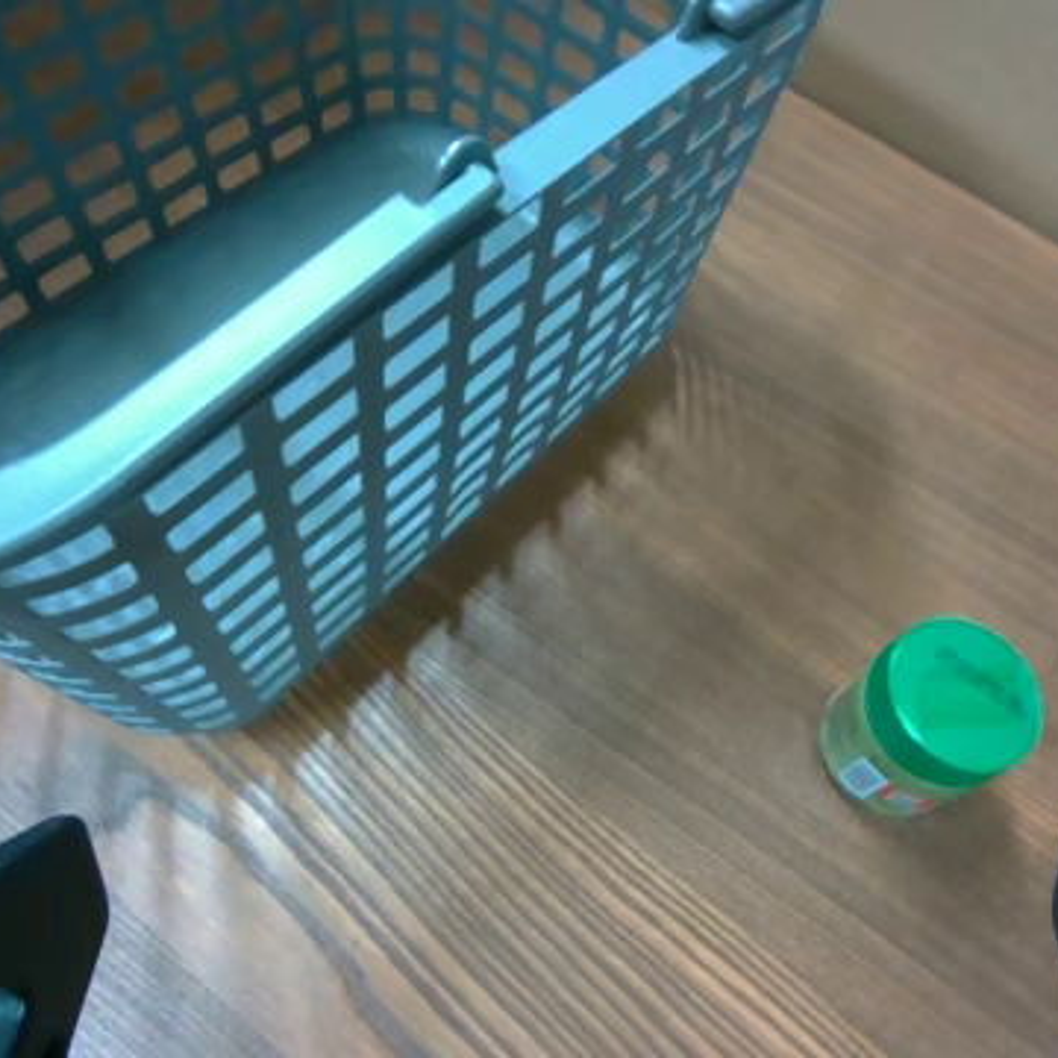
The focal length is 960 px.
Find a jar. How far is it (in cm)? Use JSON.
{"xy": [938, 718], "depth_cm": 37.5}
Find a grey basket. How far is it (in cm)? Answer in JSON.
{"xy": [148, 289], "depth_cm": 50.6}
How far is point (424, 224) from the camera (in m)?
0.21
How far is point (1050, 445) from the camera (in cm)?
56.0
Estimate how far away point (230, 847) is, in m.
0.40
